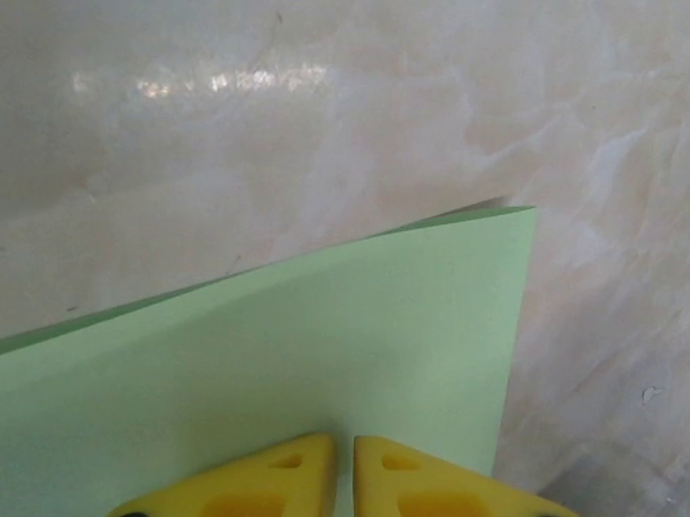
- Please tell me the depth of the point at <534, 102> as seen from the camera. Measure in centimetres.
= 9.5
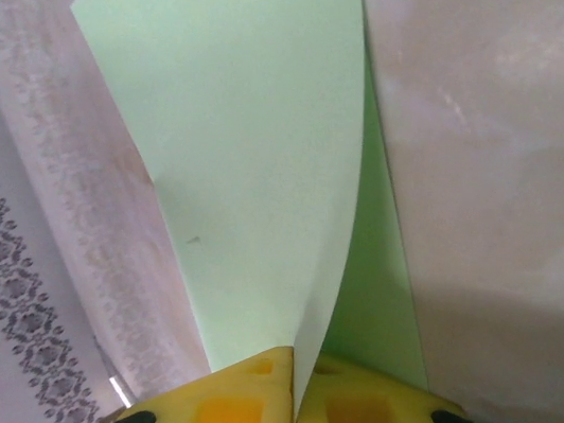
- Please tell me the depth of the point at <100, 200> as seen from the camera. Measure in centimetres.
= 22.8
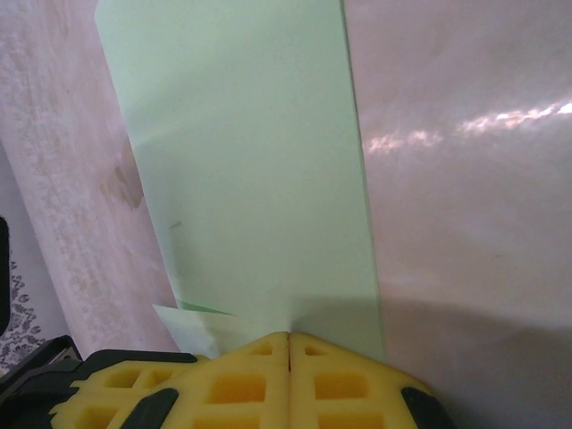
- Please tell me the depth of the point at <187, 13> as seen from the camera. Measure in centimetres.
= 8.7
